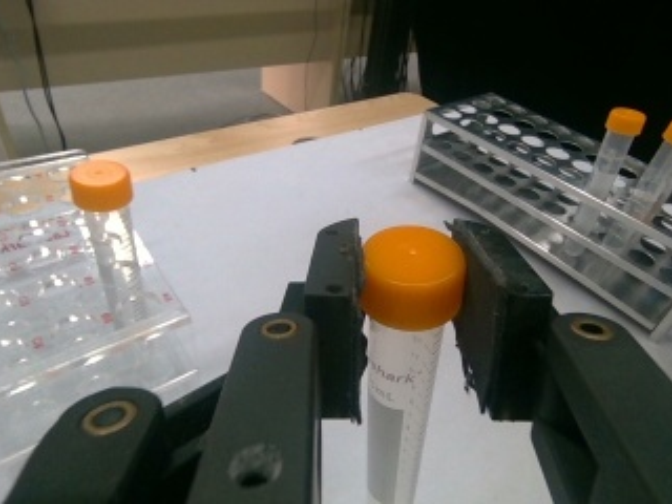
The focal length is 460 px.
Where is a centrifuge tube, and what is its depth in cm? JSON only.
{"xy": [101, 183], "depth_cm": 16.6}
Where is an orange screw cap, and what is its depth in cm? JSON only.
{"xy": [626, 120], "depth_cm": 28.4}
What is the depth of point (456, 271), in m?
0.10
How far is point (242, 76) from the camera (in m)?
2.44
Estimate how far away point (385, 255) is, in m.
0.10
